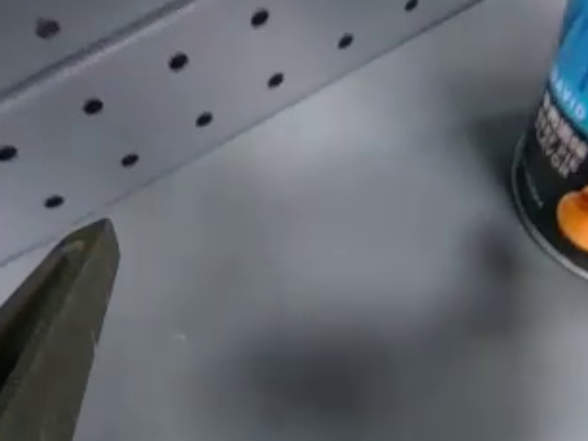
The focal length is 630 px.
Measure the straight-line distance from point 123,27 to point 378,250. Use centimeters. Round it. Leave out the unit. 9
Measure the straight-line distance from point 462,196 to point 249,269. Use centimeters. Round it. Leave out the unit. 7
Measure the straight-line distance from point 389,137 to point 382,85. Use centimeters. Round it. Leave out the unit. 2
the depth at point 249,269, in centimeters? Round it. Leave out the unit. 20
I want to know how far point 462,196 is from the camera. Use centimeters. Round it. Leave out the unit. 20
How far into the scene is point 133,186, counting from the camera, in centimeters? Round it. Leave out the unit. 21
